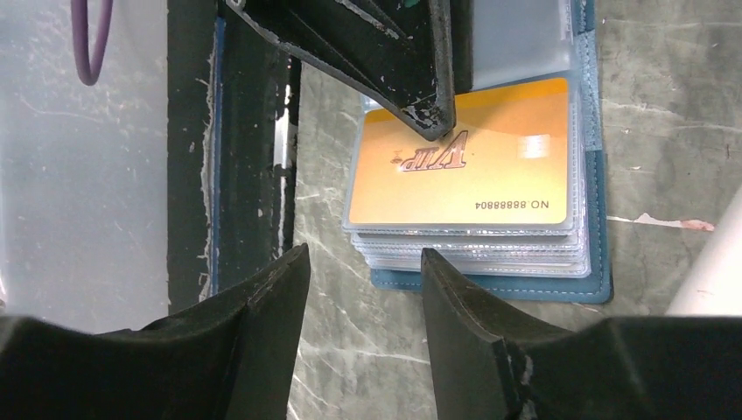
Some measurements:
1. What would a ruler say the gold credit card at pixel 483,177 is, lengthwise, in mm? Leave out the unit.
86
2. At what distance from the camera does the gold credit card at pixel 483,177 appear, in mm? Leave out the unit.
140
